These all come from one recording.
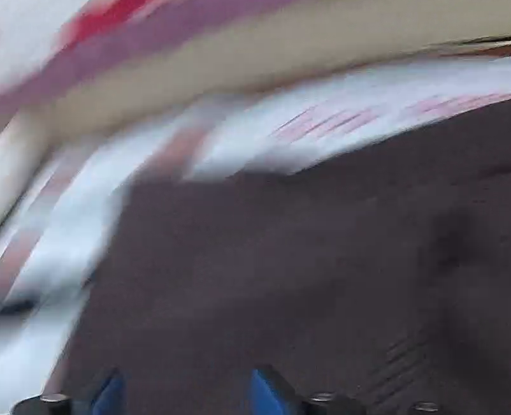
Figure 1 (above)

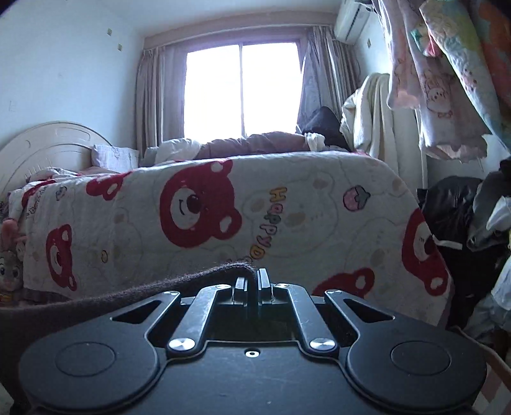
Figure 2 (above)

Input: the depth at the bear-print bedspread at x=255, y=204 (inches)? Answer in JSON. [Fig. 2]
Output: {"estimate_in": 24.8}
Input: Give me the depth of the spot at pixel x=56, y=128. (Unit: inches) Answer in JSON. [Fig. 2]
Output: {"estimate_in": 50.5}
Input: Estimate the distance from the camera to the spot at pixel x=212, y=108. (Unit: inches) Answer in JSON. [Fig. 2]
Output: {"estimate_in": 111.4}
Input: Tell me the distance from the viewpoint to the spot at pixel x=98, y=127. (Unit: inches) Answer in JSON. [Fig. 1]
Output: {"estimate_in": 24.4}
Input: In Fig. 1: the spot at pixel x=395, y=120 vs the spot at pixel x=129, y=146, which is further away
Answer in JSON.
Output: {"estimate": "spot at pixel x=129, y=146"}
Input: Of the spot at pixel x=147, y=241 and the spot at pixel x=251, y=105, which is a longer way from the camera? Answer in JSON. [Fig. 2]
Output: {"estimate": "spot at pixel x=251, y=105"}
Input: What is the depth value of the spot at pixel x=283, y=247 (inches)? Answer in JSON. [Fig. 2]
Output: {"estimate_in": 24.0}
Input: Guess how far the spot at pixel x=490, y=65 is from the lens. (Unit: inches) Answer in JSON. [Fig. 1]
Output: {"estimate_in": 15.1}
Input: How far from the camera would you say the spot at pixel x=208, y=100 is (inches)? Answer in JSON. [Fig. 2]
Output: {"estimate_in": 111.0}
